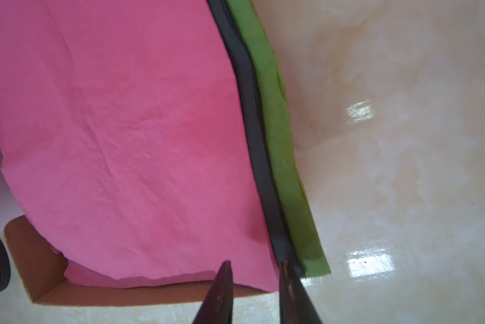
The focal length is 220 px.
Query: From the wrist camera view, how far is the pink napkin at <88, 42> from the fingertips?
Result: 0.143 meters.
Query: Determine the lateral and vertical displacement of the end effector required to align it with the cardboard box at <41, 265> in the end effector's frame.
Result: 0.168 meters to the left and 0.070 meters down.
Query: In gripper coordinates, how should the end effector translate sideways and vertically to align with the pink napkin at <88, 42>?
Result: 0.094 meters to the left and 0.080 meters up.
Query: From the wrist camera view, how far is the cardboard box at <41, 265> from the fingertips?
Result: 0.190 meters.
